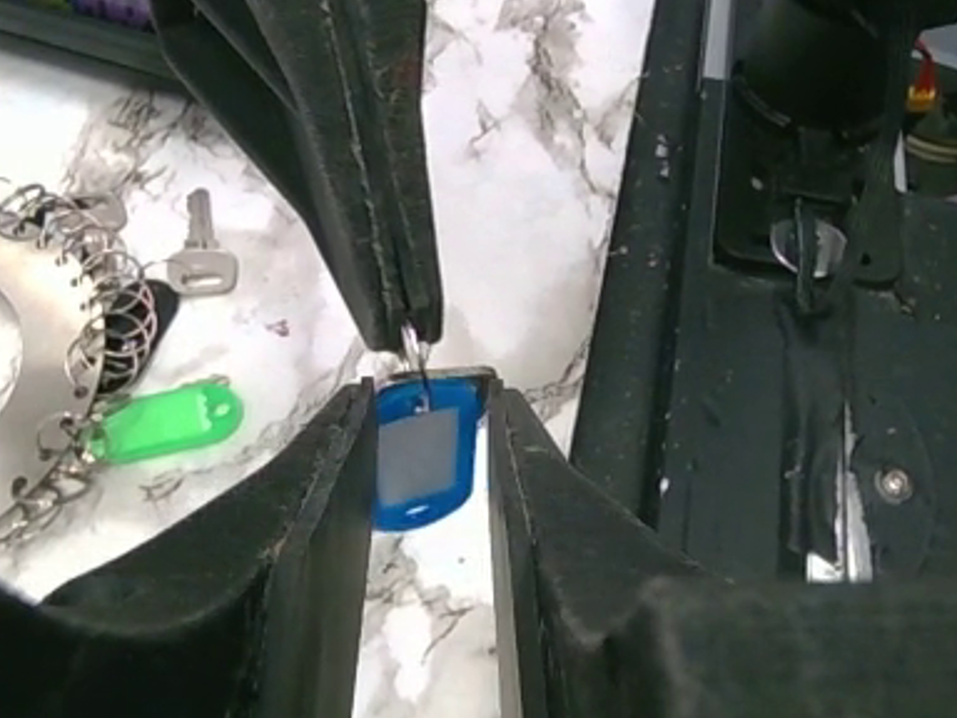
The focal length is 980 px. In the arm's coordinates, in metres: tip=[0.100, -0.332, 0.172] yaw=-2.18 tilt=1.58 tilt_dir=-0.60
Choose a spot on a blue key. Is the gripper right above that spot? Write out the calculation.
Blue key: at (424, 449)
Where the gripper would land: (431, 474)
Error right in the picture ~ -0.002 m
Error up in the picture ~ 0.003 m
Picture right, in the arm's axes = (cos(yaw), sin(yaw)) = (cos(-2.18), sin(-2.18)) = (-0.572, -0.820)
Picture up, in the arm's axes = (-sin(yaw), cos(yaw)) = (0.820, -0.572)
Move = error right * picture right + error up * picture up = -0.002 * (-0.572, -0.820) + 0.003 * (0.820, -0.572) = (0.004, 0.000) m
Goal = tip + move = (0.100, -0.332) + (0.004, 0.000) = (0.104, -0.332) m
Distance to move = sqrt(0.004**2 + 0.000**2) = 0.004 m
Lined up (within 0.02 m)? 0.004 < 0.02, so yes
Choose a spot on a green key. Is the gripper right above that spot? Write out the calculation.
Green key: at (168, 425)
Where the gripper would land: (431, 474)
Error right in the picture ~ -0.088 m
Error up in the picture ~ 0.087 m
Picture right, in the arm's axes = (cos(yaw), sin(yaw)) = (cos(-2.18), sin(-2.18)) = (-0.572, -0.820)
Picture up, in the arm's axes = (-sin(yaw), cos(yaw)) = (0.820, -0.572)
Move = error right * picture right + error up * picture up = -0.088 * (-0.572, -0.820) + 0.087 * (0.820, -0.572) = (0.122, 0.022) m
Goal = tip + move = (0.100, -0.332) + (0.122, 0.022) = (0.222, -0.310) m
Distance to move = sqrt(0.122**2 + 0.022**2) = 0.124 m
Lined up (within 0.02 m)? 0.124 >= 0.02, so no
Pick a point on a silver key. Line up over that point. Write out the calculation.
Silver key: at (200, 263)
Where the gripper would land: (431, 474)
Error right in the picture ~ -0.091 m
Error up in the picture ~ 0.158 m
Picture right, in the arm's axes = (cos(yaw), sin(yaw)) = (cos(-2.18), sin(-2.18)) = (-0.572, -0.820)
Picture up, in the arm's axes = (-sin(yaw), cos(yaw)) = (0.820, -0.572)
Move = error right * picture right + error up * picture up = -0.091 * (-0.572, -0.820) + 0.158 * (0.820, -0.572) = (0.182, -0.016) m
Goal = tip + move = (0.100, -0.332) + (0.182, -0.016) = (0.282, -0.348) m
Distance to move = sqrt(0.182**2 + (-0.016)**2) = 0.183 m
Lined up already (within 0.02 m)? 0.183 >= 0.02, so no
